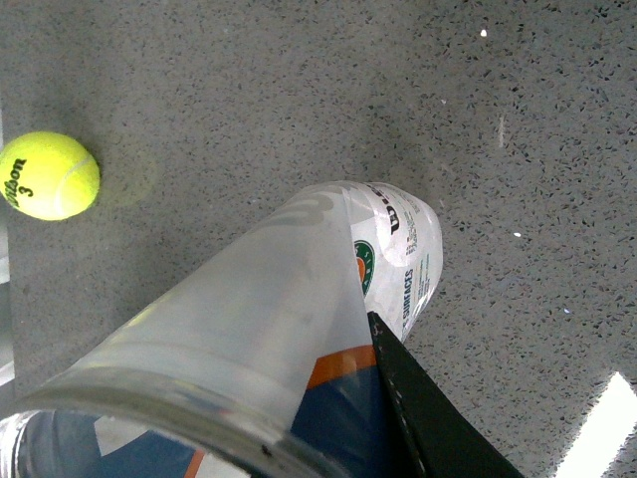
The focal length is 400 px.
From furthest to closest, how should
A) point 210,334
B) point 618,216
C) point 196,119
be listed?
point 196,119 → point 618,216 → point 210,334

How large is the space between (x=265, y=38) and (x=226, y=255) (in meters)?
0.228

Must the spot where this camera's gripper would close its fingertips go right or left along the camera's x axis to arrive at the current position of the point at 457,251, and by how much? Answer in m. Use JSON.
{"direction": "right", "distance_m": 0.078}

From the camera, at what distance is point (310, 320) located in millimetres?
74

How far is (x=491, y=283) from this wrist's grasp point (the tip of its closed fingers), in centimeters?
17.1

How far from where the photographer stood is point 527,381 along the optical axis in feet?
0.811

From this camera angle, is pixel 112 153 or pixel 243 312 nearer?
pixel 243 312

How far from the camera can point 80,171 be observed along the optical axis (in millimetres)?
312

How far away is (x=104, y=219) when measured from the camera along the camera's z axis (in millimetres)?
359

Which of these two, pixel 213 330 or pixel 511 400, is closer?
pixel 213 330

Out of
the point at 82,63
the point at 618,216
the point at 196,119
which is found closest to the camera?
the point at 618,216

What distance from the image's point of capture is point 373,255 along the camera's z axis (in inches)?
5.59

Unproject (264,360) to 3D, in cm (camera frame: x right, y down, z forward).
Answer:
(-0.9, 1.9, 6.4)

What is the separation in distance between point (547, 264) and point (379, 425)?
0.202 metres

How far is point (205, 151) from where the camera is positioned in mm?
301

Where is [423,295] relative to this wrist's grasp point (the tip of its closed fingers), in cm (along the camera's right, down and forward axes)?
(4.5, 0.5, 10.2)

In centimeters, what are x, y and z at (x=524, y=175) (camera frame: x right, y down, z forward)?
(11.7, -3.9, 22.3)

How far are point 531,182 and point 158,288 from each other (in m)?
0.302

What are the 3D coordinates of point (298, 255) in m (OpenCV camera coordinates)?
(-0.004, 0.002, 0.085)

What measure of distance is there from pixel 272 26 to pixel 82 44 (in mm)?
179

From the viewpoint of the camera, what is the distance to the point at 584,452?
24.3cm

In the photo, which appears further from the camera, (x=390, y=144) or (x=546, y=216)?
(x=390, y=144)

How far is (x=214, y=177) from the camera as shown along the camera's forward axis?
0.303 metres

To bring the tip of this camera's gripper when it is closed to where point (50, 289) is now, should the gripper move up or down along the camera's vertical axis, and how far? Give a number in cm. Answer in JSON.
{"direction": "down", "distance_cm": 2.5}

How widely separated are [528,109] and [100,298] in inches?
15.35

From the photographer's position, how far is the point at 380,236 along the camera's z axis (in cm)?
14.9

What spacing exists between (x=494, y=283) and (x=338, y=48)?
17.4cm
